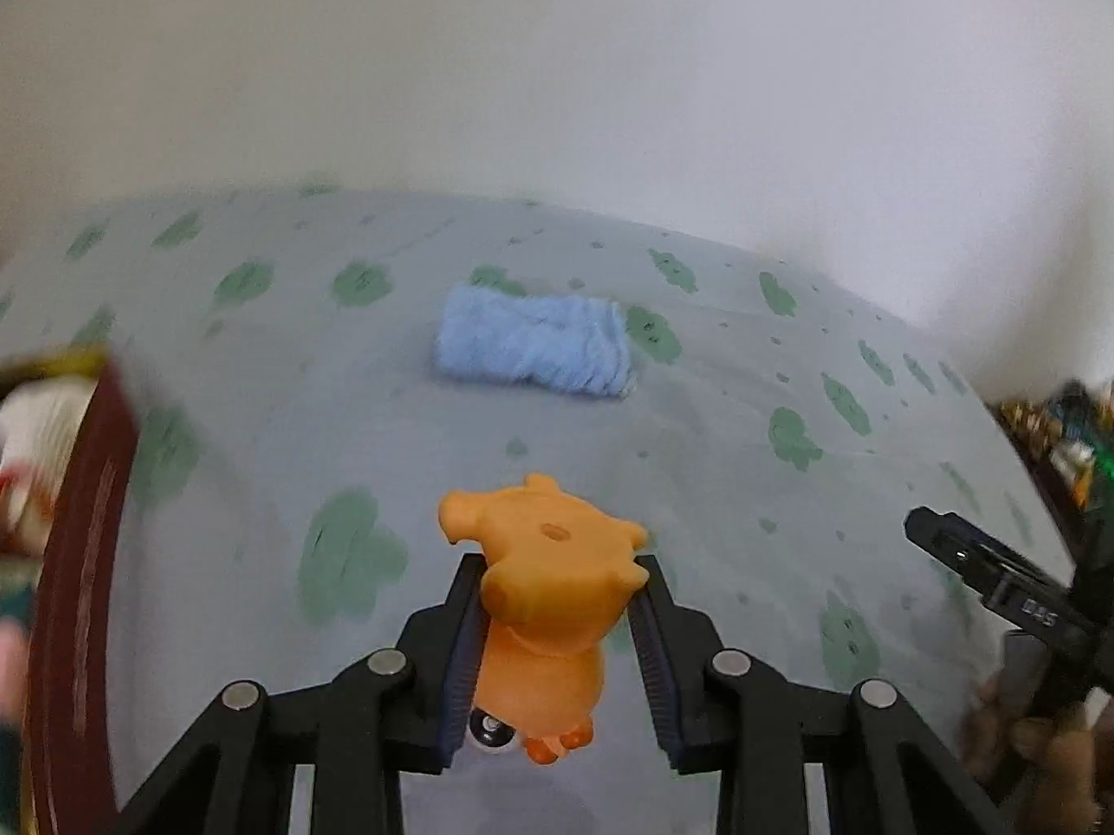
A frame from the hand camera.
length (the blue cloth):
113 mm
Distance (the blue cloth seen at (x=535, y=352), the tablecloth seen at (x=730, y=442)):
127 mm
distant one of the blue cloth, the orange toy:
the blue cloth
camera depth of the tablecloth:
288 mm
